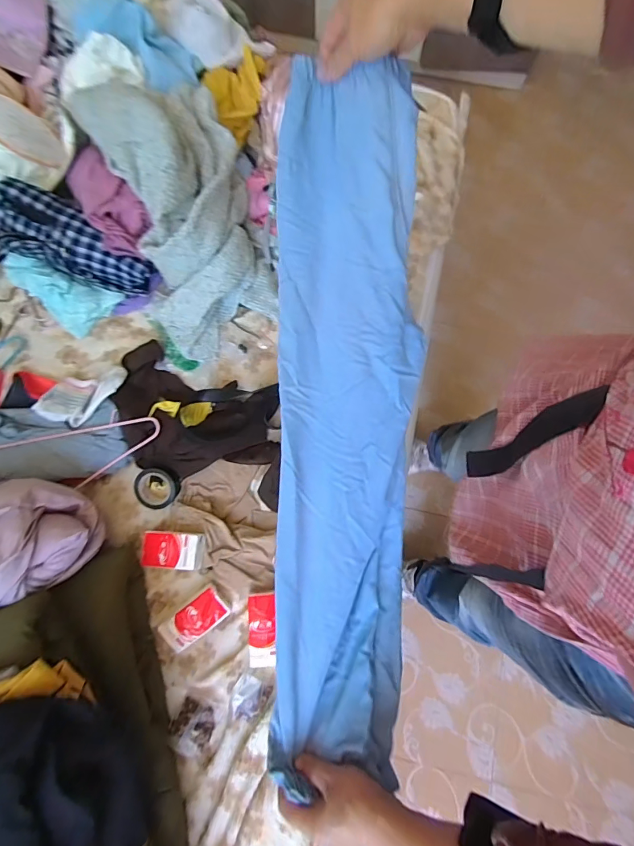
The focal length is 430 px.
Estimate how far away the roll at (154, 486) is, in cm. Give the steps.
Edges: (133, 488), (180, 488)
Physical span ≈ 7.9 cm
Span in pixels = 180 - 133 = 47 px
Distance from the camera = focal length × physical span / span in pixels = 430 × 7.9 / 47 = 72.3 cm
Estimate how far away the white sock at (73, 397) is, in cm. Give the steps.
Edges: (31, 408), (125, 371)
Physical span ≈ 17.5 cm
Span in pixels = √((125 - 31)² + (408 - 371)²) = 101 px
Distance from the camera = focal length × physical span / span in pixels = 430 × 17.5 / 101 = 74.5 cm
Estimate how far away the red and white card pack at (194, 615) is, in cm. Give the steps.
Edges: (166, 644), (221, 598)
Physical span ≈ 10.9 cm
Span in pixels = √((221 - 166)² + (644 - 598)²) = 72 px
Distance from the camera = focal length × physical span / span in pixels = 430 × 10.9 / 72 = 65.1 cm
